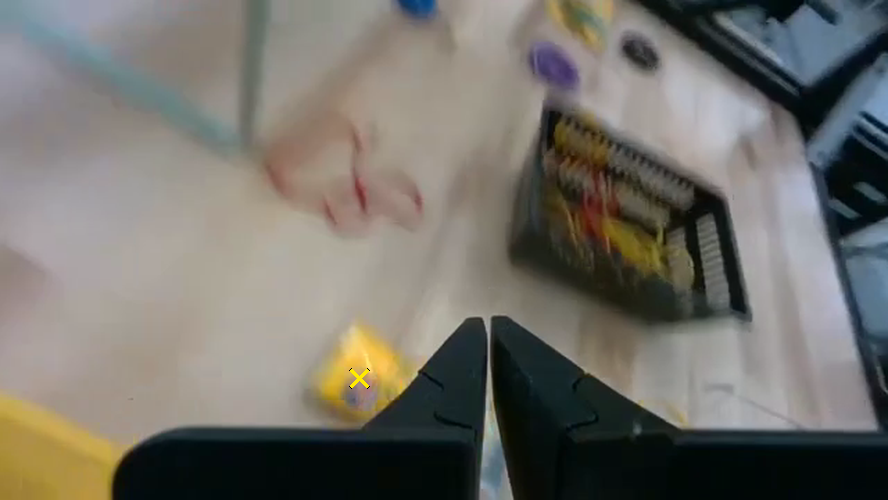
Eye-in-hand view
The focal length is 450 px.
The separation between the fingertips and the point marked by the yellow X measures 10 centimeters.
